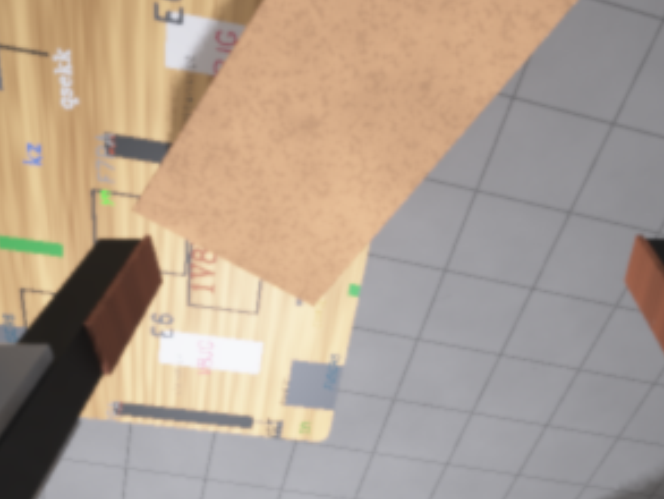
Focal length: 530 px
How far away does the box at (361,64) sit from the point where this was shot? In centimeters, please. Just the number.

19.6

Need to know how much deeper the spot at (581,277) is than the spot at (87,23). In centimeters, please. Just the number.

6.4

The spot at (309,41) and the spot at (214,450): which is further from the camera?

spot at (214,450)

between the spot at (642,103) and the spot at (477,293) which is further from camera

spot at (477,293)

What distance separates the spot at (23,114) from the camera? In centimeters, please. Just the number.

26.8

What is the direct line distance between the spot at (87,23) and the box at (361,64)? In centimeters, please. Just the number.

13.1

